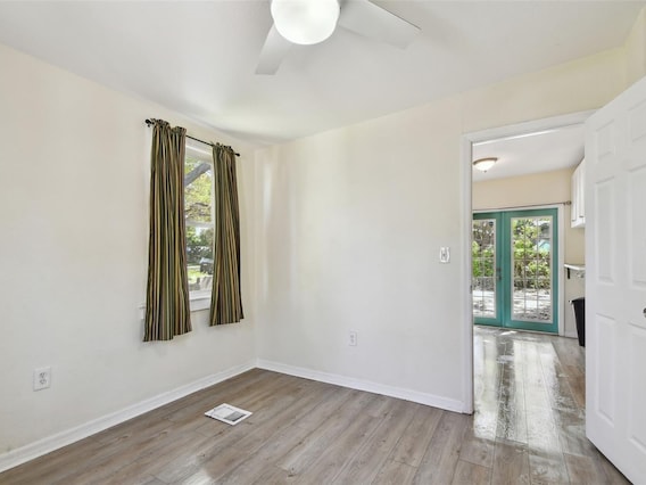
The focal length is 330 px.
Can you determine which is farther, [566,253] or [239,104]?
[566,253]

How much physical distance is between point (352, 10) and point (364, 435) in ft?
8.11

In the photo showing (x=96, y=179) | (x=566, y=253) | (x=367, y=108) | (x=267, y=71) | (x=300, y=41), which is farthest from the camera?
(x=566, y=253)

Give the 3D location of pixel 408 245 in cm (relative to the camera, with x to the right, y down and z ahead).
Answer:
(73, 2, 280)

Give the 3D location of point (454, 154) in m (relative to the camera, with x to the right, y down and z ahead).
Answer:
(1.04, -0.70, 2.60)

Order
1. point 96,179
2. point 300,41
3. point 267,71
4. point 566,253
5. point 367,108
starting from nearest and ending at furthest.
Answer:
point 300,41 → point 267,71 → point 96,179 → point 367,108 → point 566,253

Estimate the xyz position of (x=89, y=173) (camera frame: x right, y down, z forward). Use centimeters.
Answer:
(-165, -49, 231)

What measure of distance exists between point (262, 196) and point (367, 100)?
1635 millimetres

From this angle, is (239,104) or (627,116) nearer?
(627,116)

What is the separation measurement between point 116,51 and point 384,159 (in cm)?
209

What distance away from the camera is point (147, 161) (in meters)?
2.65

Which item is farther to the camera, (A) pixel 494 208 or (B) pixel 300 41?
(A) pixel 494 208

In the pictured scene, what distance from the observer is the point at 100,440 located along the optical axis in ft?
7.19

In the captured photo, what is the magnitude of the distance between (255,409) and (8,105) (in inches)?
104

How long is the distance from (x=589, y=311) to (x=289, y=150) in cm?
289

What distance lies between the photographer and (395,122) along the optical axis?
9.46 ft

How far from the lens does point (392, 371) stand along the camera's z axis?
286 centimetres

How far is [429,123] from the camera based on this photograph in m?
2.71

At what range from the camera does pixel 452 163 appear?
2.61 metres

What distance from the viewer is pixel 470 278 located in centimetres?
251

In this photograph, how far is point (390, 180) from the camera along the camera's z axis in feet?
9.52

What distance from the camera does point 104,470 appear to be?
1.88m

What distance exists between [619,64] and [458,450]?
259cm
